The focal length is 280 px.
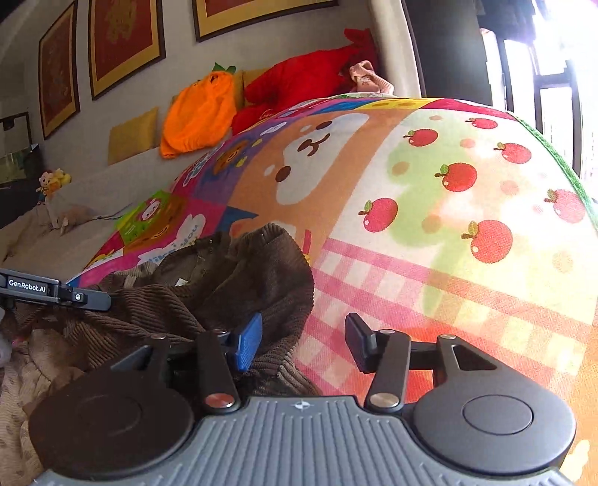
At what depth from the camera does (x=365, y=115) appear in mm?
292

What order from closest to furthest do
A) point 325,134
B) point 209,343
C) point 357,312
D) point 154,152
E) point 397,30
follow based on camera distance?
point 209,343 < point 357,312 < point 325,134 < point 397,30 < point 154,152

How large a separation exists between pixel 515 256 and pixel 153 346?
17.1 centimetres

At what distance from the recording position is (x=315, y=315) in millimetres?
163

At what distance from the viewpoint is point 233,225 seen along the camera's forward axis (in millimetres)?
313

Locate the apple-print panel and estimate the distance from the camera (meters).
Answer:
[467,209], 0.145 meters

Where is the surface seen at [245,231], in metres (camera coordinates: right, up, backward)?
(-0.061, 0.023, -0.286)

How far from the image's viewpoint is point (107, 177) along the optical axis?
125.3 centimetres

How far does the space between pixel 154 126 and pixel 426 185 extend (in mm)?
1524

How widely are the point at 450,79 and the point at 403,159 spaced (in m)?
0.693

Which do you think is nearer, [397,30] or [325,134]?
[325,134]

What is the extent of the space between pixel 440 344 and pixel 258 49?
1.356m

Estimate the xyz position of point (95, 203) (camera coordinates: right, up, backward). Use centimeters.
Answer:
(-126.3, 30.2, -132.2)

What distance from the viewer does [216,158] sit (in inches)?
19.41

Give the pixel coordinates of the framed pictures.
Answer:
(123, 41)

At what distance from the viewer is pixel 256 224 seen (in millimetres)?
278

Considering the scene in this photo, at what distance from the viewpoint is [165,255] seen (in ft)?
1.331

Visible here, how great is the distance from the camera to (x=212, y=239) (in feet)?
1.024

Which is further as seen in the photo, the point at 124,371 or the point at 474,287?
the point at 474,287
